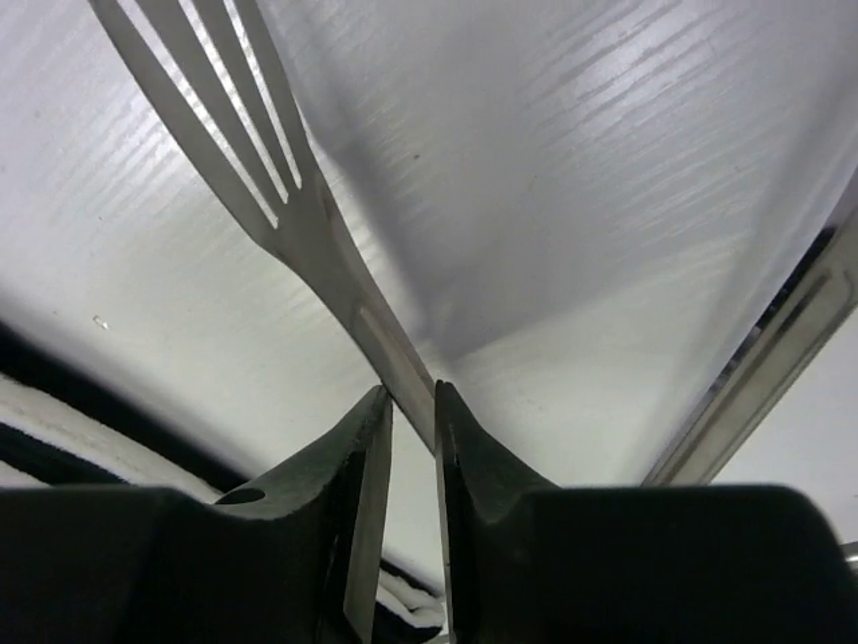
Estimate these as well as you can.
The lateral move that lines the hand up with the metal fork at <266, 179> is 3.4 cm left.
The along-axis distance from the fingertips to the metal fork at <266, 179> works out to 2.6 cm.
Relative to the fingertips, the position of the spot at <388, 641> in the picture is lower.
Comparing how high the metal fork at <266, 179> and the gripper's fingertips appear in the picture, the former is higher.
